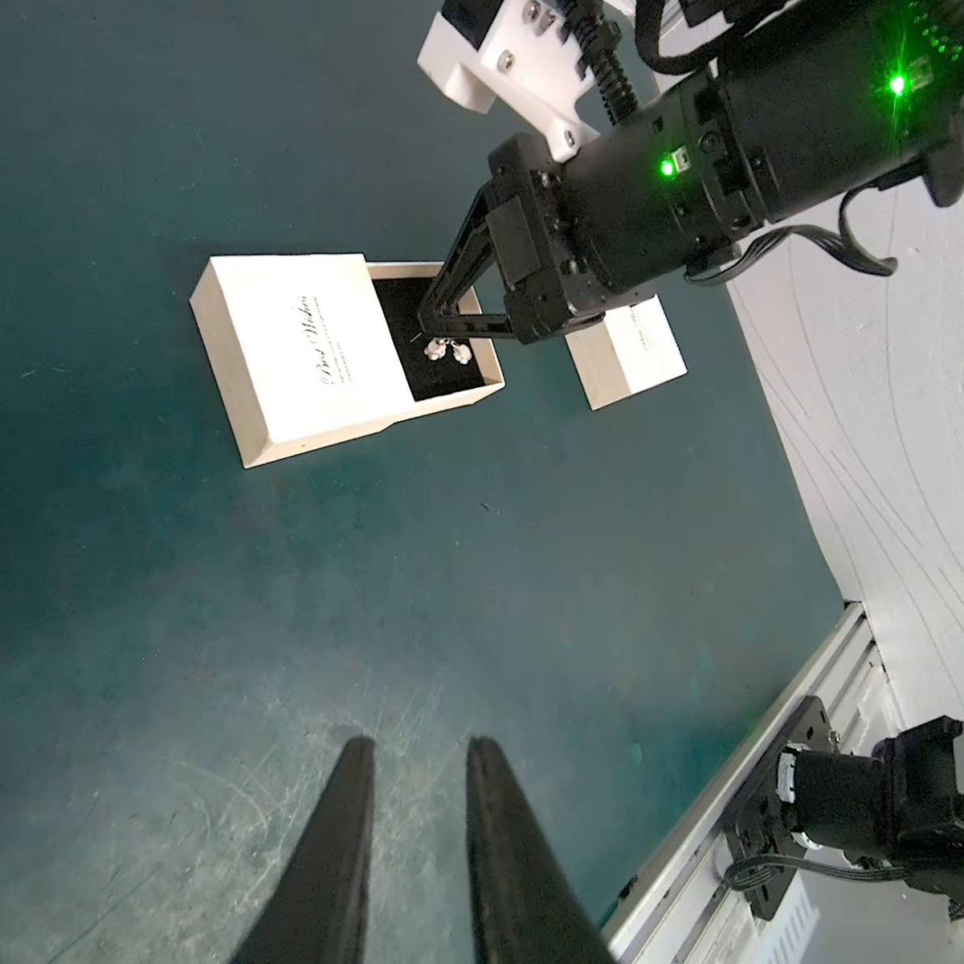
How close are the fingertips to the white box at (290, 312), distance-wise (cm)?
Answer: 19
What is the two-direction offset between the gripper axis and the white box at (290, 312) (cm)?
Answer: 6 to the left / 4 up
